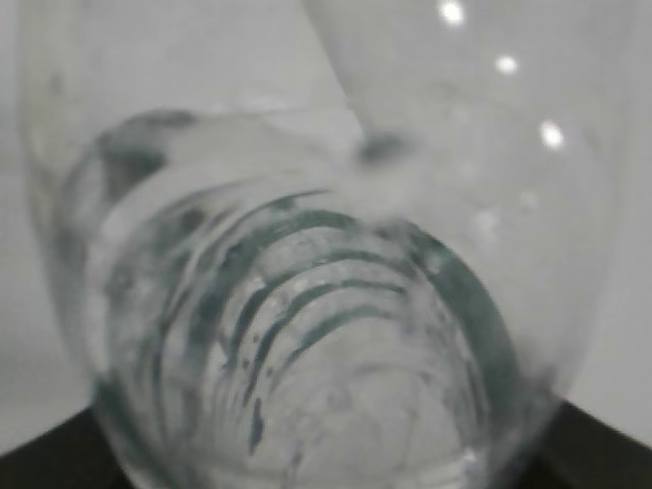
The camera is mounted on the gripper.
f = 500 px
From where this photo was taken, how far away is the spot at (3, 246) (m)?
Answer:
0.197 metres.
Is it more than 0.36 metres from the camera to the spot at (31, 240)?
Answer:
No.
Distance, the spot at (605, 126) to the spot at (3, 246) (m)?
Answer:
0.371 metres.
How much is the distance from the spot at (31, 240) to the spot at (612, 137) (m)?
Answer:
0.364 metres.
